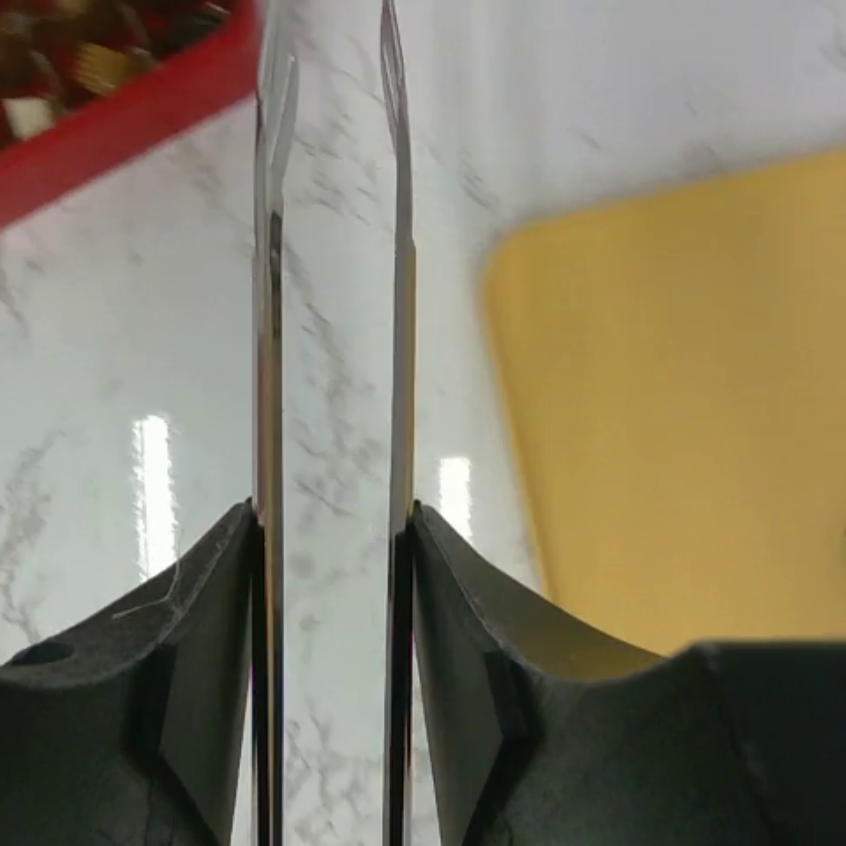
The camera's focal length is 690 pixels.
What's nearer the fingertips, the yellow tray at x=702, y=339 or the red box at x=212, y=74?
red box
